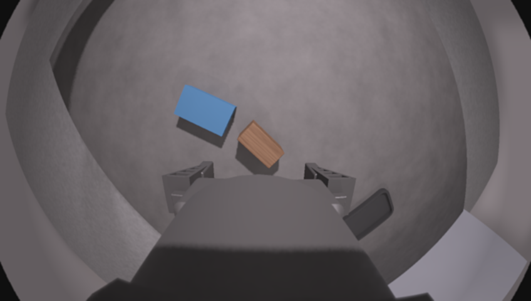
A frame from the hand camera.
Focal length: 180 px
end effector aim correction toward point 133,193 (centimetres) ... 29.2 left, 11.6 down
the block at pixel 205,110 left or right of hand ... left
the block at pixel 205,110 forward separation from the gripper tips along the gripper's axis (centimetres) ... 12.5
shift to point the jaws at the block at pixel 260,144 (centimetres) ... 0.2 right, 0.1 up
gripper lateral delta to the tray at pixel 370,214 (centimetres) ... 26.8 right
